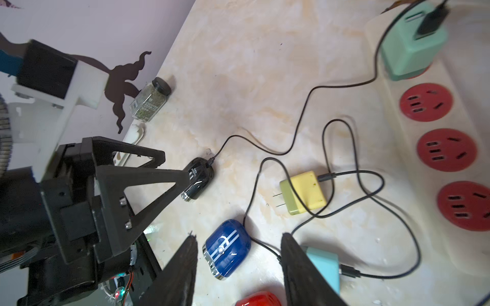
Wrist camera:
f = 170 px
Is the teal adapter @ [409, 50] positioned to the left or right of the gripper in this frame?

right

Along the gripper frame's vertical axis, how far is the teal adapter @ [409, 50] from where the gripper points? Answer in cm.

up 9.1

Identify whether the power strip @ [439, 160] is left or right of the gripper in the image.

right

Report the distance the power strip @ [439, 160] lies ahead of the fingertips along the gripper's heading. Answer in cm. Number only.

7.4

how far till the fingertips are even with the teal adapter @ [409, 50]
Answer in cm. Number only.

10.0

